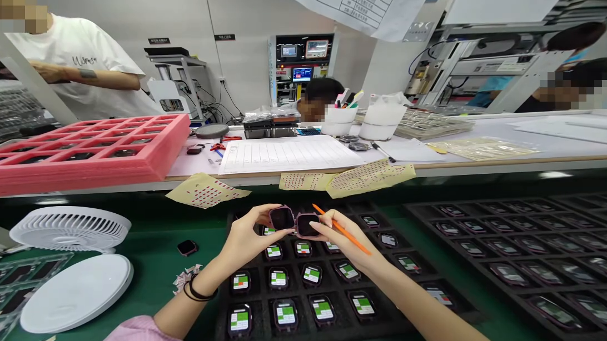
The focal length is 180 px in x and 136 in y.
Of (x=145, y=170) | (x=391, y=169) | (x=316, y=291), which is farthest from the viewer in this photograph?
(x=391, y=169)

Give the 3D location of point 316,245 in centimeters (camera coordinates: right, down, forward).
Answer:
(2.9, 23.4, 41.9)

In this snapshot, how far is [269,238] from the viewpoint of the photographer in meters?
0.255

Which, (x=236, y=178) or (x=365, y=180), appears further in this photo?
(x=365, y=180)

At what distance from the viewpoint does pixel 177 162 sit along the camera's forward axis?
363mm

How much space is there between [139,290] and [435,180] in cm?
177.3

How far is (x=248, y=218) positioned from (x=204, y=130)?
47.3 cm

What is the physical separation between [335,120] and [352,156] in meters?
0.215

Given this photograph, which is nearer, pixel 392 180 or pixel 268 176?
pixel 268 176

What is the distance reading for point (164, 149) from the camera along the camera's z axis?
1.026 feet

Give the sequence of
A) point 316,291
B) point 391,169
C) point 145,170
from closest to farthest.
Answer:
point 145,170
point 316,291
point 391,169

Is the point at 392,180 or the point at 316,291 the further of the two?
the point at 392,180

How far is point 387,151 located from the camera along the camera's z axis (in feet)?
1.559

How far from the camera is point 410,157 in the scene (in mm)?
451

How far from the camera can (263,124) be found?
52.5 cm

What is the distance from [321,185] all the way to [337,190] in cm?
5.4

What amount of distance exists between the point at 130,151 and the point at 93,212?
0.172 meters

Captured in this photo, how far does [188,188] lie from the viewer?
34.4cm

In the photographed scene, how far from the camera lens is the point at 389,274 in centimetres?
24.5

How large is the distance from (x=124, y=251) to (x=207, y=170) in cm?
35.4

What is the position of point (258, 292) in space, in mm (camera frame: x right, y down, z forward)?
(-81, 299, 299)

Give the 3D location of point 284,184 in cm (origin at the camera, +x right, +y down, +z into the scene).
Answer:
(-4.2, 4.3, 39.0)

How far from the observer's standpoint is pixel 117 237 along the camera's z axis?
0.948 feet
